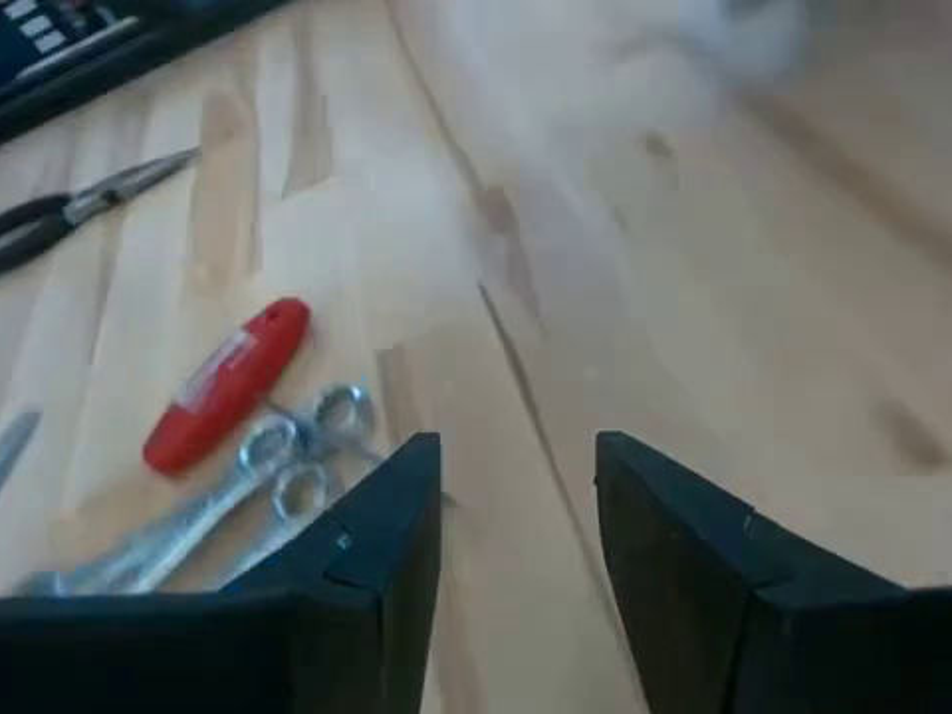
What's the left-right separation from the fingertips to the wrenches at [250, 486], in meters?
Left by 0.084 m

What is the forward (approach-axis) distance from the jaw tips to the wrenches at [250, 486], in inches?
3.0 in

